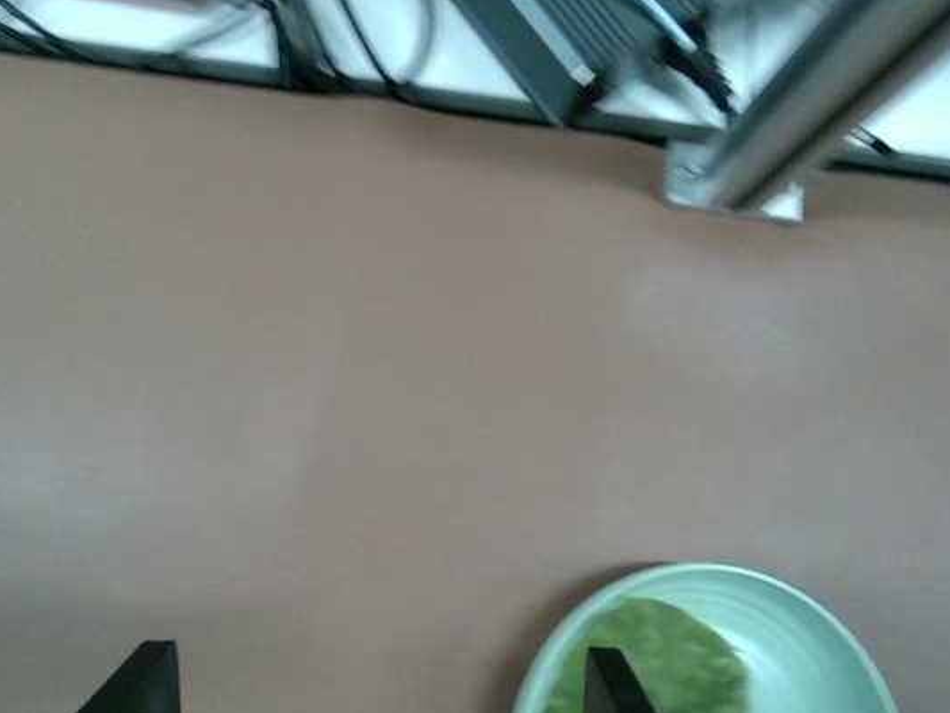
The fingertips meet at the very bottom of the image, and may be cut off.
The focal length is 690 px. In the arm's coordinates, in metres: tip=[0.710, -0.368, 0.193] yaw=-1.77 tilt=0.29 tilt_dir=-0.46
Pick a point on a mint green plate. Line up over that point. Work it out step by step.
Mint green plate: at (822, 708)
Where the gripper would land: (379, 613)
Error right in the picture ≈ 0.227 m
Error up in the picture ≈ -0.052 m
Picture right, in the arm's axes = (cos(yaw), sin(yaw)) = (cos(-1.77), sin(-1.77)) = (-0.198, -0.980)
Picture up, in the arm's axes = (-sin(yaw), cos(yaw)) = (0.980, -0.198)
Move = error right * picture right + error up * picture up = 0.227 * (-0.198, -0.980) + (-0.052) * (0.980, -0.198) = (-0.096, -0.212) m
Goal = tip + move = (0.710, -0.368) + (-0.096, -0.212) = (0.614, -0.580) m
Length of the move = sqrt((-0.096)^2 + (-0.212)^2) = 0.233 m
Lined up already (within 0.02 m)? 0.233 >= 0.02, so no
